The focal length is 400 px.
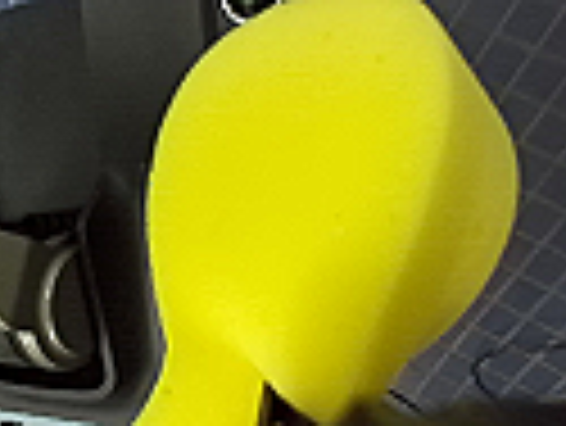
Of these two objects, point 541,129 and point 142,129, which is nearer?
point 142,129

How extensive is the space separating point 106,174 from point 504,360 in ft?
2.15

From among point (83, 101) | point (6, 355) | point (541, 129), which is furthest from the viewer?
point (541, 129)

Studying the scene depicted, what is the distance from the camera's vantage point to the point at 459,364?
2.225 ft

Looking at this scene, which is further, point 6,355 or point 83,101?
point 83,101

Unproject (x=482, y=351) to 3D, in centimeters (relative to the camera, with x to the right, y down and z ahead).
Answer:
(31.5, 22.1, 66.6)

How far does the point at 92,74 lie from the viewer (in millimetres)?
383

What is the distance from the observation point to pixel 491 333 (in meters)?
0.66

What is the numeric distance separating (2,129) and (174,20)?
0.865 ft

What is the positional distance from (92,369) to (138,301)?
0.09 metres

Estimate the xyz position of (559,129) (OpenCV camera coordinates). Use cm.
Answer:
(36.1, -11.0, 56.3)

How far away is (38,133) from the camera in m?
0.43

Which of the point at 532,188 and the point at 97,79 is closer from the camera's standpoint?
the point at 97,79

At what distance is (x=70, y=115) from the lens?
16.66 inches

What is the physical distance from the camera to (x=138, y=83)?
37.5cm

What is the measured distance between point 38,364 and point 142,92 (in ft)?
0.88

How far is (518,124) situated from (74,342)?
0.60 meters

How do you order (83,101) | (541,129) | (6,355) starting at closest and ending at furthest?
(6,355) < (83,101) < (541,129)

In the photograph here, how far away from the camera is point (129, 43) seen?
0.37 meters

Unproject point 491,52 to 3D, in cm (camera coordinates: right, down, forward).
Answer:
(26.9, -20.9, 54.8)

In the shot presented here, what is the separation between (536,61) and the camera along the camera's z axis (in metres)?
0.54

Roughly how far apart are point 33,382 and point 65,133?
280 mm

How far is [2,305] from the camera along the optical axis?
0.28 meters
